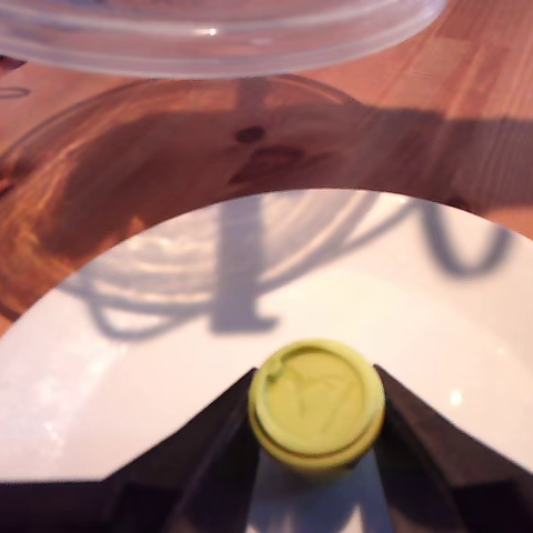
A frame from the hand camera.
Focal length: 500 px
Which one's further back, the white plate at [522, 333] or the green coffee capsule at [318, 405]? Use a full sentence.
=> Of the two, the white plate at [522, 333] and the green coffee capsule at [318, 405], the farther is the white plate.
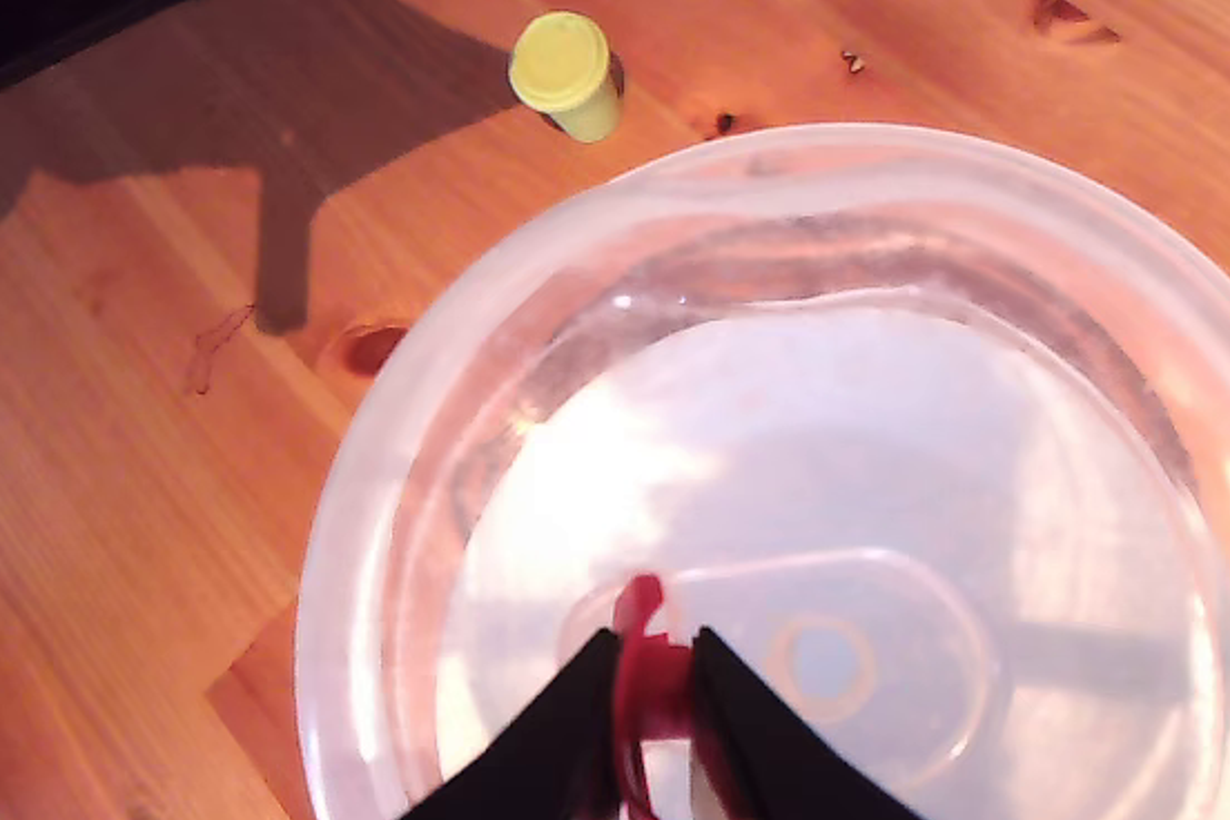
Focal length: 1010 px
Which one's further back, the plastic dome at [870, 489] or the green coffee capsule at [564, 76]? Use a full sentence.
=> Of the two, the plastic dome at [870, 489] and the green coffee capsule at [564, 76], the farther is the green coffee capsule.
